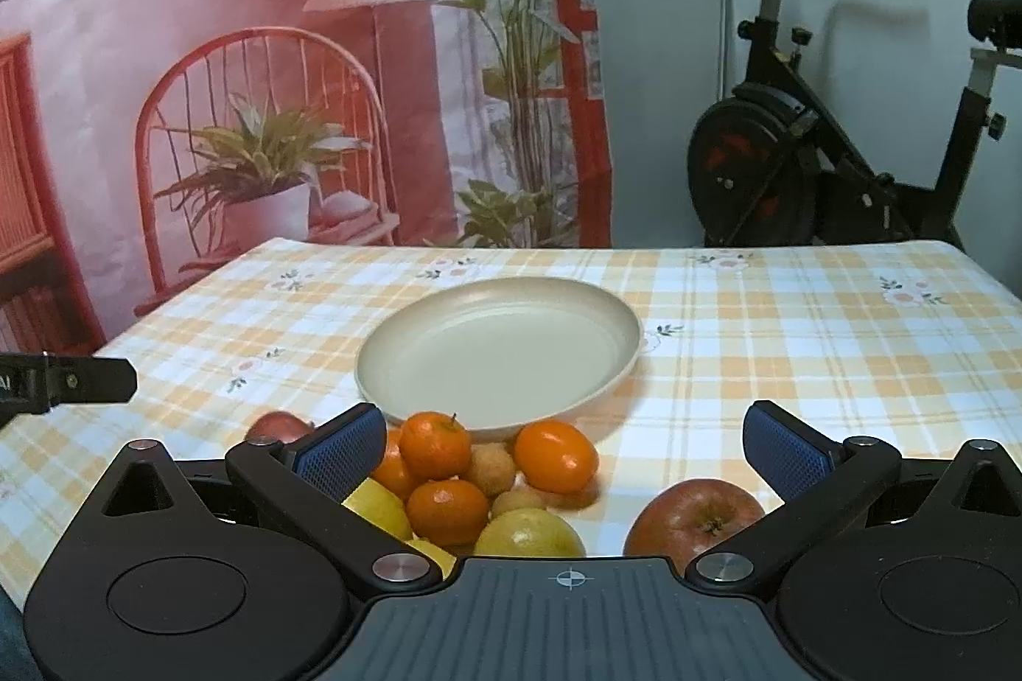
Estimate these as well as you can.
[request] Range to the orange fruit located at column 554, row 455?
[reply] Approximately 25.9 cm.
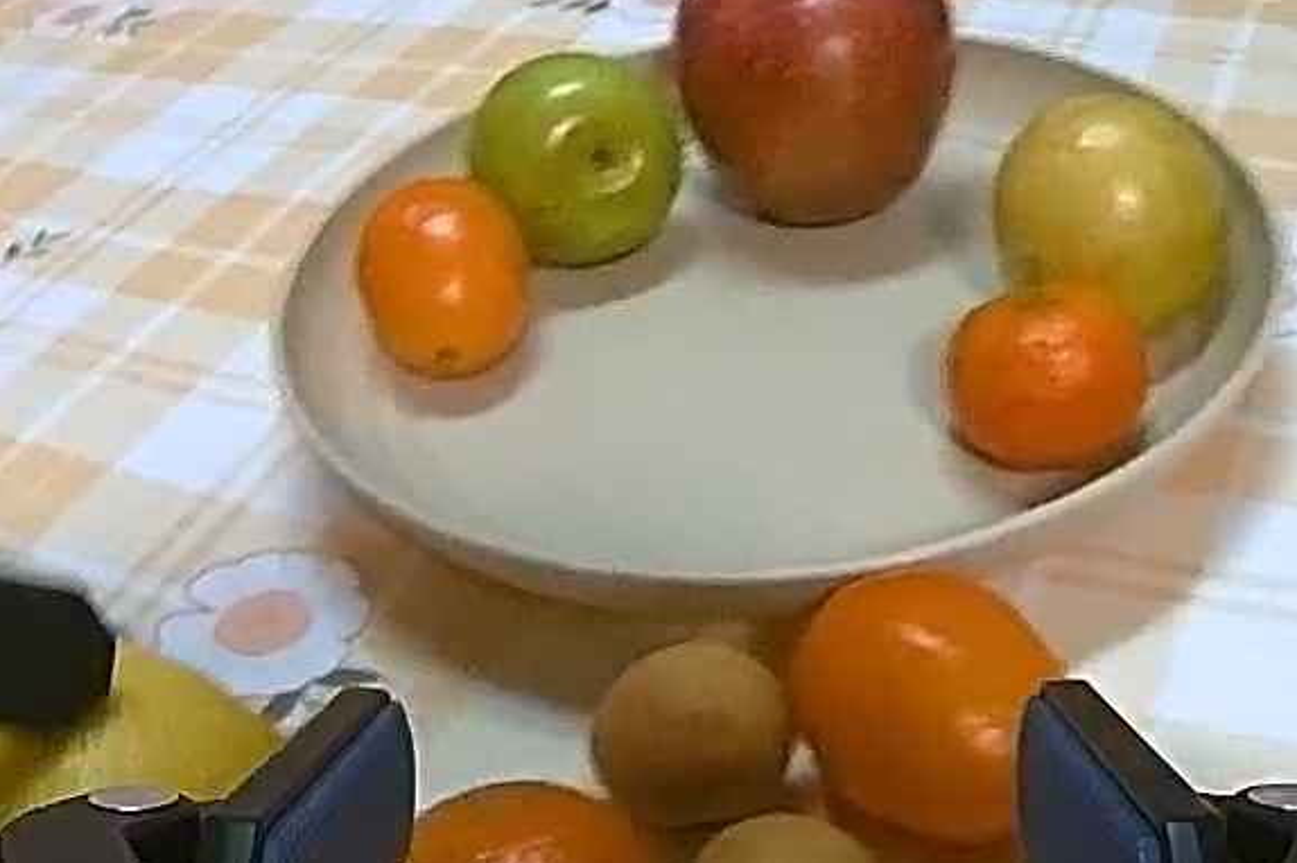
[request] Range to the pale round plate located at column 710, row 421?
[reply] Approximately 32.0 cm.
